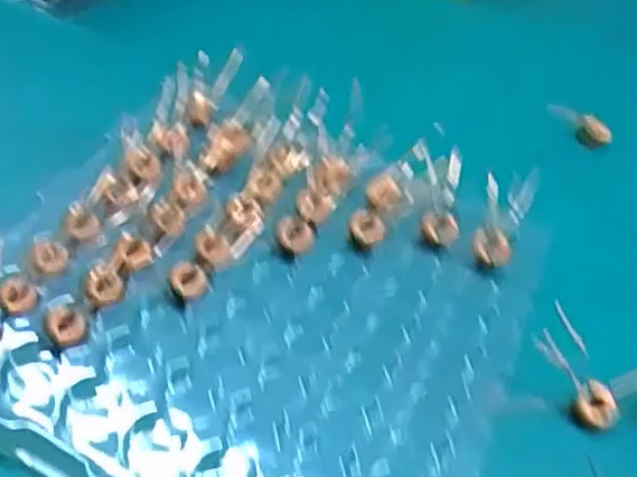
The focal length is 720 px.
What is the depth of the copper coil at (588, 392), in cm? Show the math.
Edge pixels: (554, 306), (617, 422)
True size ≈ 7.3 cm
Size in pixels = √((617 − 554)² + (422 − 306)²) = 132 px
Distance from the camera = focal length × true size / size in pixels = 720 × 7.3 / 132 = 39.8 cm
